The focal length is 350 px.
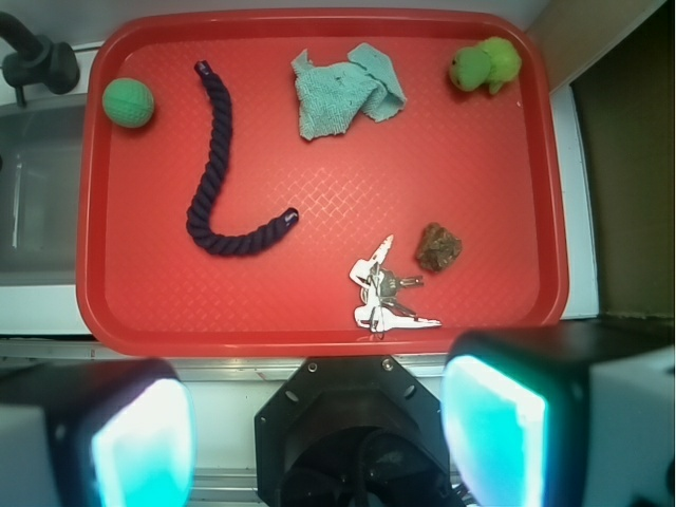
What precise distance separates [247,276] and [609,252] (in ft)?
1.044

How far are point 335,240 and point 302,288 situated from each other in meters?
0.049

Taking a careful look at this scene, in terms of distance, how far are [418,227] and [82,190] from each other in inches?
11.15

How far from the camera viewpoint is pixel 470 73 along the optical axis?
28.2cm

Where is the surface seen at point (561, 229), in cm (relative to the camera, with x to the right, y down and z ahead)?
(20.5, -2.5, 28.7)

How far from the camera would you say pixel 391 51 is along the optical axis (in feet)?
1.016

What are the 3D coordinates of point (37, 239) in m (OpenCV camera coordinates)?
(-0.253, -0.017, 0.293)

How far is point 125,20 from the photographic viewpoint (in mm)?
297

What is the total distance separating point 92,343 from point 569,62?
46.7 centimetres

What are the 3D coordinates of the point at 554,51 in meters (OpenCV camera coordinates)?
(0.206, -0.183, 0.285)

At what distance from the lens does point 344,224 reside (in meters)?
0.295

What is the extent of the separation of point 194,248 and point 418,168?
0.667 feet

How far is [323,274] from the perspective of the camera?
0.955 ft

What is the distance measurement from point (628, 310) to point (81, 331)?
46.5 cm

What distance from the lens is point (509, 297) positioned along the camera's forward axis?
0.295 metres

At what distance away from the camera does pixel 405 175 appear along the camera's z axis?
0.986ft

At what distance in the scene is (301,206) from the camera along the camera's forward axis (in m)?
0.295

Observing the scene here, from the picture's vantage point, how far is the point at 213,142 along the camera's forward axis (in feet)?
0.946
